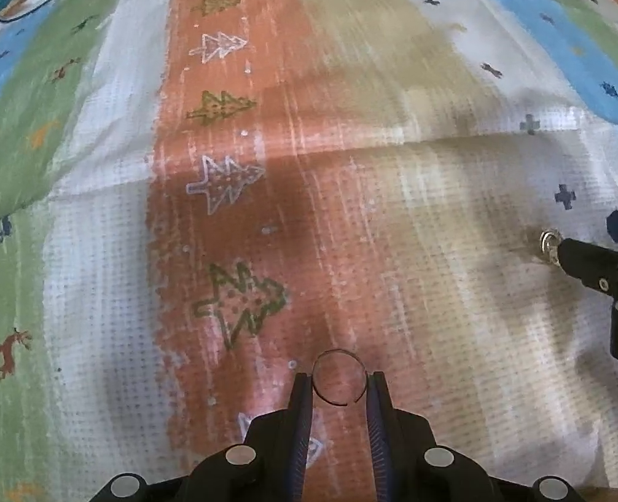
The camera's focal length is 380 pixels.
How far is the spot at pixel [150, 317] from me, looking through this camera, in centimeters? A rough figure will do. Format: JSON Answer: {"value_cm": 16}
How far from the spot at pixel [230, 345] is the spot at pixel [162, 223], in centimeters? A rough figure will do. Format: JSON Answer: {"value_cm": 7}
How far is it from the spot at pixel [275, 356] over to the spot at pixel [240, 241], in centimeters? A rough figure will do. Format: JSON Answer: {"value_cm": 6}
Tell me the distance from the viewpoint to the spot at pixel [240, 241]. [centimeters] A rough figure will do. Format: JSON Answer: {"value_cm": 18}
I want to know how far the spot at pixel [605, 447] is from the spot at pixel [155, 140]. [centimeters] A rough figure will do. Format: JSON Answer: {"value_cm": 30}
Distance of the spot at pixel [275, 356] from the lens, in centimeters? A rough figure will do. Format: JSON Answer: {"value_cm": 15}
